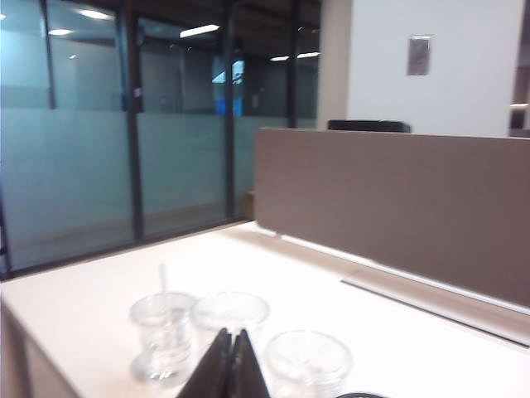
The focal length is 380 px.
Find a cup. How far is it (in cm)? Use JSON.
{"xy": [308, 362], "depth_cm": 38.5}
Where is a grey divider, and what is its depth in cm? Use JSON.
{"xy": [433, 206], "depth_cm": 83.0}
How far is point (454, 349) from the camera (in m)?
0.626
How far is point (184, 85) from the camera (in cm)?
335.2
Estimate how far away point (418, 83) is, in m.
2.222
